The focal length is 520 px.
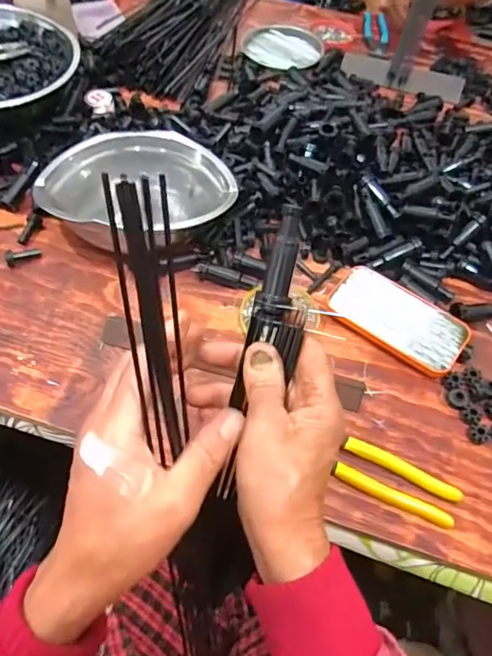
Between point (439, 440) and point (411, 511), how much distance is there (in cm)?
7.8

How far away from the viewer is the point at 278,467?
296mm

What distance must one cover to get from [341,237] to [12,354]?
386 millimetres

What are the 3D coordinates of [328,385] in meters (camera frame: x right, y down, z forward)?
(0.051, 0.035, 0.323)

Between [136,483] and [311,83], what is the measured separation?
29.71 inches

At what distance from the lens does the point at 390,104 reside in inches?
31.44

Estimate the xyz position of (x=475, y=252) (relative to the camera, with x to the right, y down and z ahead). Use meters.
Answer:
(0.273, -0.090, 0.625)

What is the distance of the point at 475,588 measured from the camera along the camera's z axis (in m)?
0.456

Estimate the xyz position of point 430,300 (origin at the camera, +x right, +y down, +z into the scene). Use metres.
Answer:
(0.204, -0.031, 0.580)

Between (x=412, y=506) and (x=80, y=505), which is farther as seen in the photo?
(x=412, y=506)

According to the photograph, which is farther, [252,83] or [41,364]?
[252,83]

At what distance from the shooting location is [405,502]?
18.12 inches

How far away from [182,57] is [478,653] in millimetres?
1213

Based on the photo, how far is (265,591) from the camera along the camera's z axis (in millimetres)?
310

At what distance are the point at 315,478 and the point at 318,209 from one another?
15.96 inches

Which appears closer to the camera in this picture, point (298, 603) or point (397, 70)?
point (298, 603)

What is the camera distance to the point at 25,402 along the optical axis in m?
0.498

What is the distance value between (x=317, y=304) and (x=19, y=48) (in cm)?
55.8

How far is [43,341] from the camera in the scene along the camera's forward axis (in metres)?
0.538

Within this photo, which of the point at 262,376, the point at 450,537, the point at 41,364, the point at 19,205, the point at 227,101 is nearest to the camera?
the point at 262,376

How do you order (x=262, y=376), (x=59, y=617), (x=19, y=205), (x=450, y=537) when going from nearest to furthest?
(x=59, y=617), (x=262, y=376), (x=450, y=537), (x=19, y=205)

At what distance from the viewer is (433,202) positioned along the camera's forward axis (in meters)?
0.624

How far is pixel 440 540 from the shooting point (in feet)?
1.474
